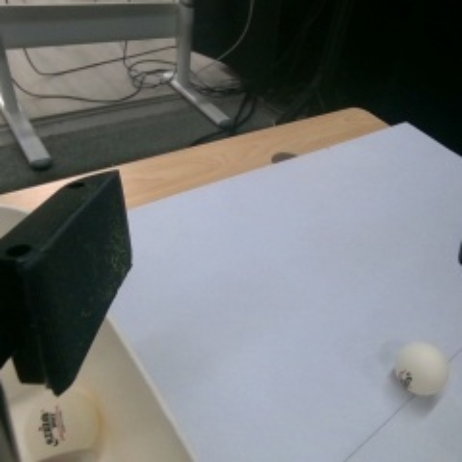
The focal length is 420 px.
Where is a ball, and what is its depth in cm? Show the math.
Pixel: (418, 368)
Endpoints: (413, 395), (427, 343)
Size in the image = sqrt((427 - 413)**2 + (395 - 343)**2) = 54 px
Real size ~ 4.1 cm
Distance from the camera = focal length * real size / size in the image = 420 * 4.1 / 54 = 31.9 cm
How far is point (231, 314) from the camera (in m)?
0.356
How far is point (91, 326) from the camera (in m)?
0.082
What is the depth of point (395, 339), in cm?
37.0
